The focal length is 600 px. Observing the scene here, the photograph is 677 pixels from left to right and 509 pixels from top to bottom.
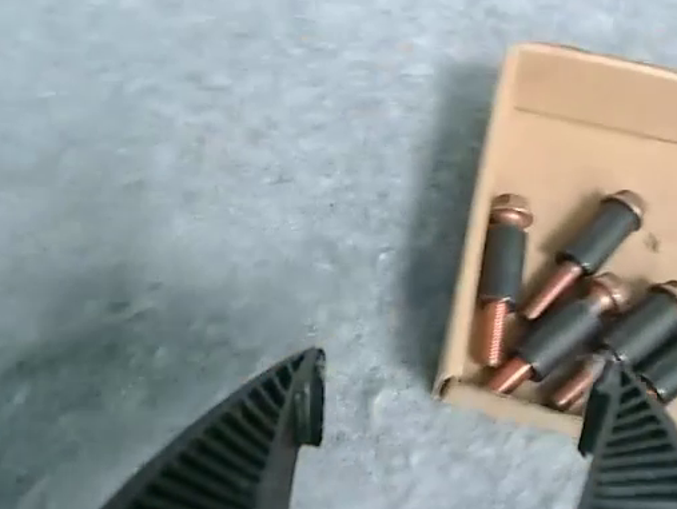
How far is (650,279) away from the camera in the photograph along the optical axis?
0.836ft

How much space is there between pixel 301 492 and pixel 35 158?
0.632ft

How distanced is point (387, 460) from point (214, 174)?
0.148 m

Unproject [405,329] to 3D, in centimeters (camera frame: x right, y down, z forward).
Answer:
(2.8, 3.1, 25.0)

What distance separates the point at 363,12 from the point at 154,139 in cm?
12.8

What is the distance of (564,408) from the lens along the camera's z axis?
223 mm

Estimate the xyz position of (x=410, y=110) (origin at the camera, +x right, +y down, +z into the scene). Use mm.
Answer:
(35, -71, 294)

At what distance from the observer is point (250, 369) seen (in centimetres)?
24.5

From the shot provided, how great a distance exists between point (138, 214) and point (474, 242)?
0.150 meters

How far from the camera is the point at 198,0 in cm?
32.4

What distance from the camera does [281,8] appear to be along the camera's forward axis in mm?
321

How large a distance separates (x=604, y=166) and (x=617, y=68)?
0.046 m

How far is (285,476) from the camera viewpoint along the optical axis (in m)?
0.107

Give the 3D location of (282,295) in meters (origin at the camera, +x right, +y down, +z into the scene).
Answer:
(-0.024, 0.018, 0.258)

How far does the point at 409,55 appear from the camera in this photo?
308 millimetres

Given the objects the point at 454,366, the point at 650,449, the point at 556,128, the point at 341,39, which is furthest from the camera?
the point at 341,39

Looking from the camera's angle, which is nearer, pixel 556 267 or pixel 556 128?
pixel 556 267

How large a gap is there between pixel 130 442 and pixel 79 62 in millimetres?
190

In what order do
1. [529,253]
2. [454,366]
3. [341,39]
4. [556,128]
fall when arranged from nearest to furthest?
[454,366], [529,253], [556,128], [341,39]

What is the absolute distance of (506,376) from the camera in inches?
8.98

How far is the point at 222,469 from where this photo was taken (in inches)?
3.65

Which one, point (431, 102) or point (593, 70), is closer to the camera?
point (593, 70)

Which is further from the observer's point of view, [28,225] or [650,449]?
[28,225]
